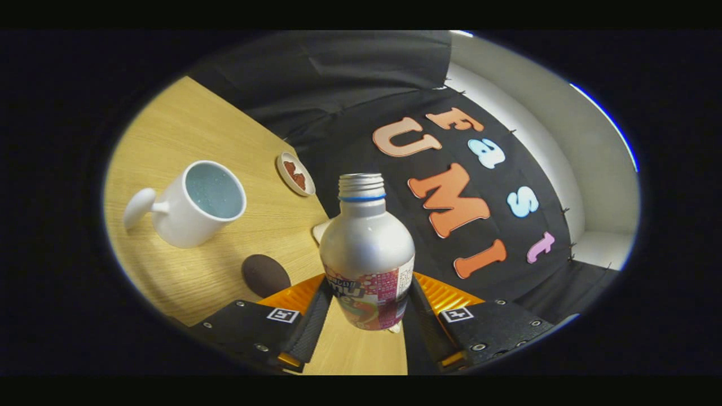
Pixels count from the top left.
direct distance the bottle at (366, 248)–the coaster at (265, 275) - 23.8 cm
measured depth of the coaster at (265, 275) - 24.8 cm
measured depth of the bottle at (366, 248) - 10.3 cm
depth reading for the spot at pixel (393, 227) - 11.3 cm
measured depth of the spot at pixel (401, 139) - 83.3 cm
